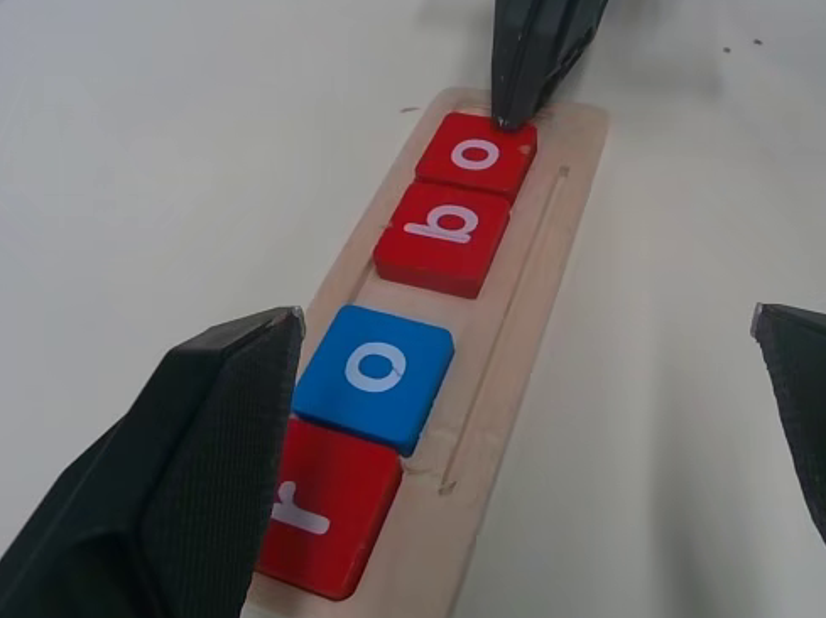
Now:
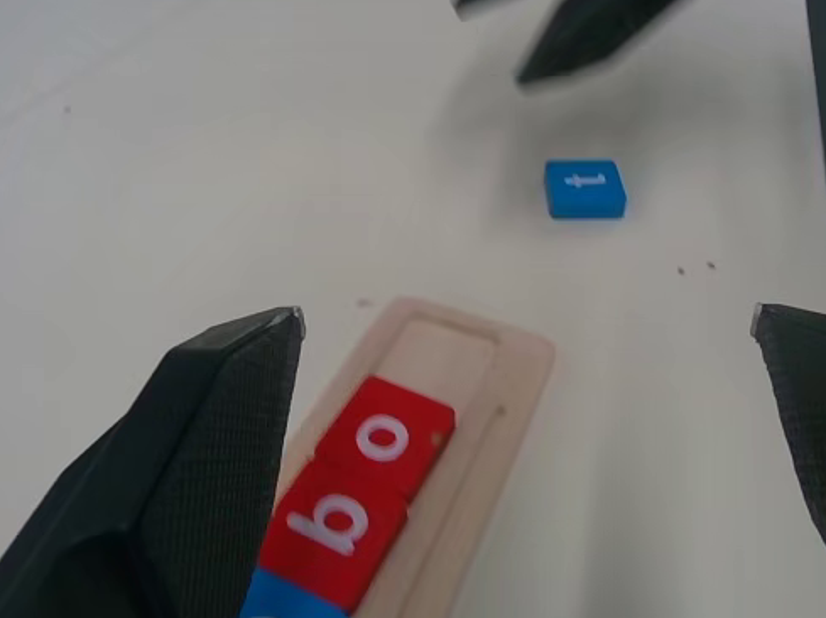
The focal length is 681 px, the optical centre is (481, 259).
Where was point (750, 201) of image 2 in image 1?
out of view
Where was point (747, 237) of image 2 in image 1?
[795, 12]
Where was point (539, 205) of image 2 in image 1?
hidden
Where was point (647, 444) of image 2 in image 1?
[713, 200]
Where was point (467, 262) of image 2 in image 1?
hidden
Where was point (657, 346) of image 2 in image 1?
[713, 115]
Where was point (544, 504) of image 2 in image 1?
[614, 259]
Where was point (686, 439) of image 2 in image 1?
[752, 192]
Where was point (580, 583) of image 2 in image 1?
[659, 321]
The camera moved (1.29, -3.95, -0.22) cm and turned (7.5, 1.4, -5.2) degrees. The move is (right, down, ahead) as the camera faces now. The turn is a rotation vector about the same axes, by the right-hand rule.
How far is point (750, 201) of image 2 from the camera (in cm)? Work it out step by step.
In image 1: out of view, so can't triangulate
Estimated depth ≈ 28.6 cm
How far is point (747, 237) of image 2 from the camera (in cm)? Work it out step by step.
In image 1: (795, 12)
Lens distortion: small
Without the rotation = (795, 12) rotated by (-7.5, -1.4, 5.2) degrees = (781, 138)
Parallax in y = 138 - 237 = -99 px
Pixels from centre = 138 - 259 = -121 px
Depth = (focal length · move down - pixels from centre · move ahead) / parallax = (681 · (-3.95) - (-121) · (-0.22)) / (-99) = (-2689.95 - 26.62) / (-99) = -2716.57 / (-99) = 27.4 cm
